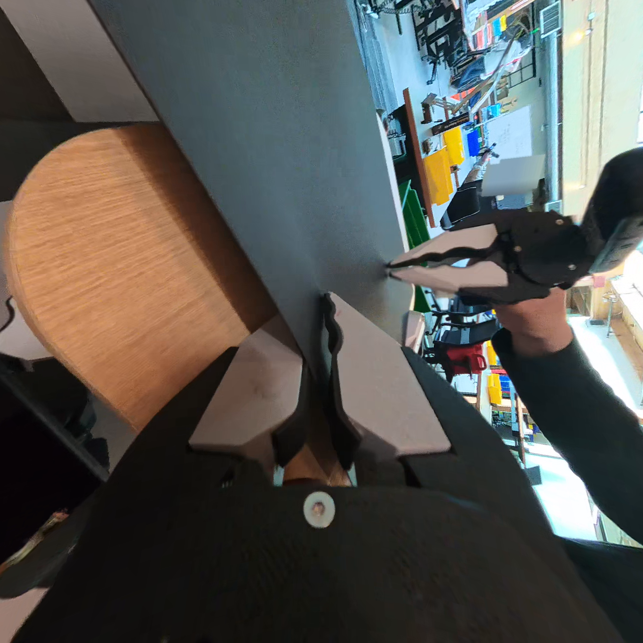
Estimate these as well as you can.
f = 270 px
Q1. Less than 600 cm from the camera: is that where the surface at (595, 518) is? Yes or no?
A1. yes

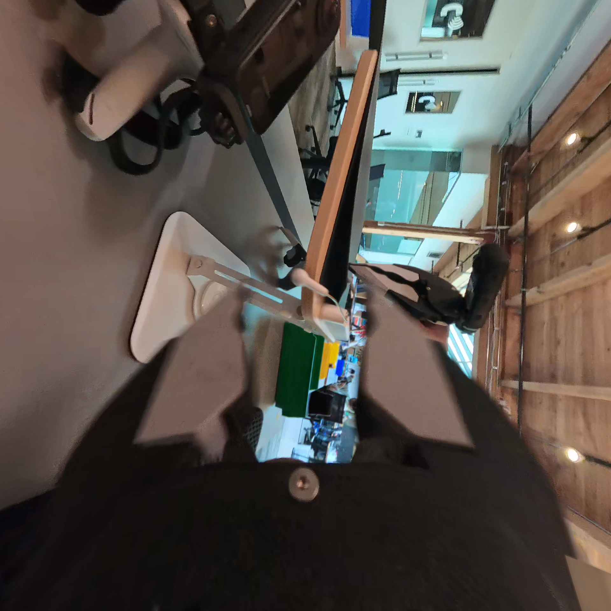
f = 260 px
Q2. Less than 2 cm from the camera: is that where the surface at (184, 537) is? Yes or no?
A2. no

